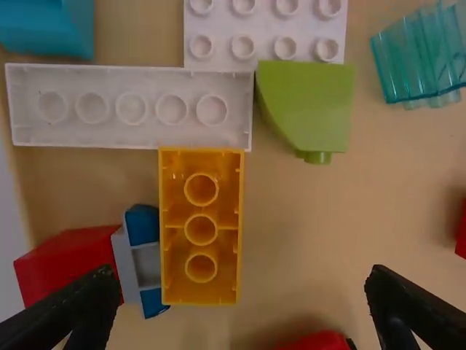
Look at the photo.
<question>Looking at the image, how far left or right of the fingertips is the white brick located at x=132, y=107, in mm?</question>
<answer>44 millimetres left</answer>
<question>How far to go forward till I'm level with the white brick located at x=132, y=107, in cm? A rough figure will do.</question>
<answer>around 5 centimetres</answer>
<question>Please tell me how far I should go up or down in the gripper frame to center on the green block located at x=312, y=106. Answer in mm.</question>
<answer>52 millimetres up</answer>
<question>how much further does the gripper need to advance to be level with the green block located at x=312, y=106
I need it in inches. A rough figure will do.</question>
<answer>around 1 inch</answer>
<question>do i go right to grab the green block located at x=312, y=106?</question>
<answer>yep</answer>
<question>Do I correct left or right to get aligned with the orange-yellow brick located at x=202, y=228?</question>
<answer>left</answer>
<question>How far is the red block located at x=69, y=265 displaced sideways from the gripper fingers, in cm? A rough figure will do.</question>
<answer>7 centimetres left</answer>
